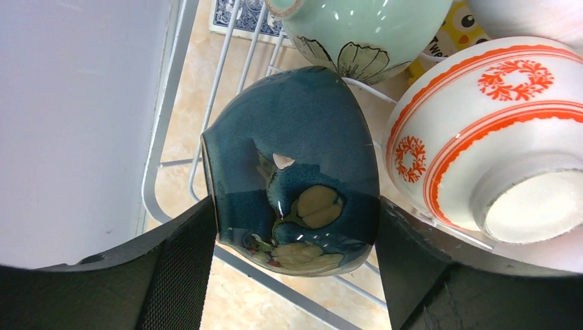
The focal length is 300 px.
Operator: Does the blue bowl at pixel (295, 172) fit in 7 in of space side to side? Answer yes or no.
Robot: Yes.
Operator: For this photo, is the green bowl at pixel (358, 28) or the blue bowl at pixel (295, 172) closer to the camera?
Robot: The blue bowl.
Operator: Say how far the green bowl at pixel (358, 28) is from the orange bowl at pixel (481, 137). In inches, please.
Robot: 3.1 in.
